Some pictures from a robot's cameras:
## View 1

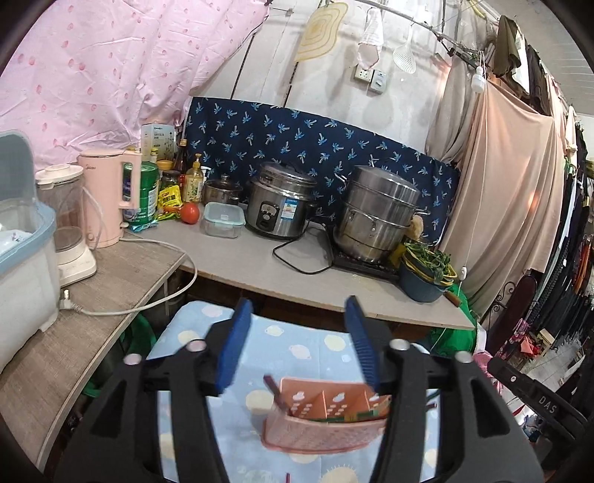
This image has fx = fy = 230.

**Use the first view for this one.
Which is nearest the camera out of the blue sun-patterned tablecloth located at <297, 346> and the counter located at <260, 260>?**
the blue sun-patterned tablecloth

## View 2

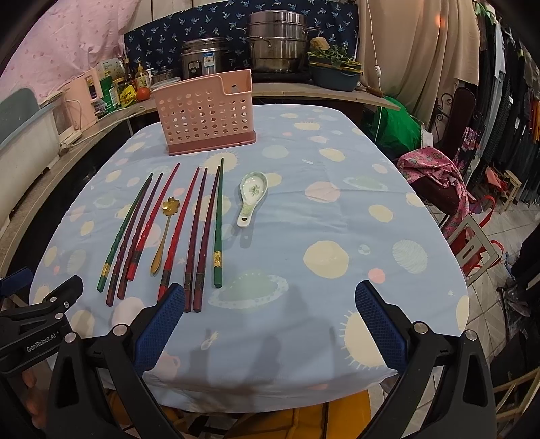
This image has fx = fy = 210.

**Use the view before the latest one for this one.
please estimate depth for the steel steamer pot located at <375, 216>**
72.7 cm

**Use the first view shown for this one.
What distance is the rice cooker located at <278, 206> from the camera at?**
80.0 cm

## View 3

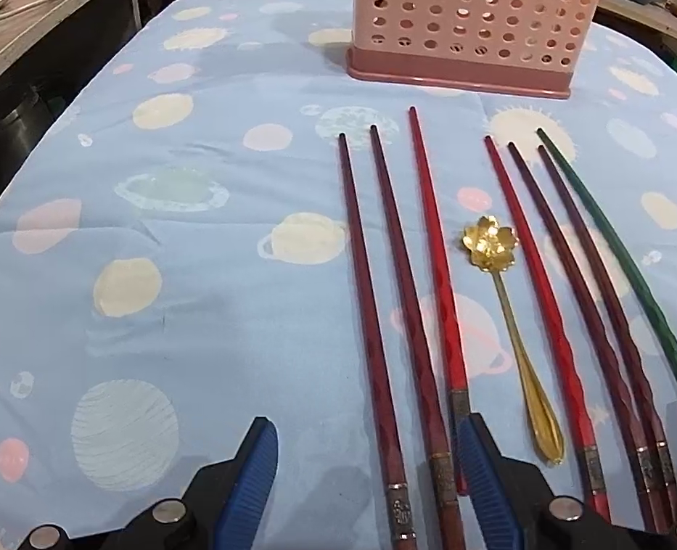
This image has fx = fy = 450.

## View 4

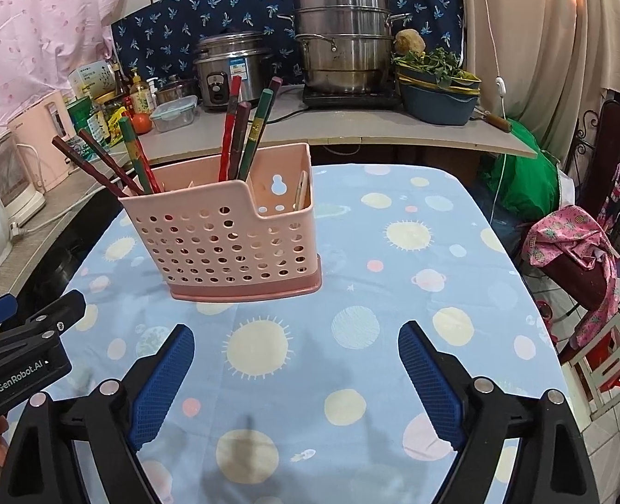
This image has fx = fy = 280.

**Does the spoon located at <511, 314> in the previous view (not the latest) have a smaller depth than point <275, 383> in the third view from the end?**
no

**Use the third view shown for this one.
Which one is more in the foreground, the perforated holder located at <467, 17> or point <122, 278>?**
point <122, 278>

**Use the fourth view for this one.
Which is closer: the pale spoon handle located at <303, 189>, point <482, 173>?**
the pale spoon handle located at <303, 189>

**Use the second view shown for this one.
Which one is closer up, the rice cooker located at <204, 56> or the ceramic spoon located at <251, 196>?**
the ceramic spoon

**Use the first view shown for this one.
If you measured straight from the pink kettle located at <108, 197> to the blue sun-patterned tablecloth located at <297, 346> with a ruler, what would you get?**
58.2 cm

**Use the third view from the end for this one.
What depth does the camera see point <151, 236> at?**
23.7 cm

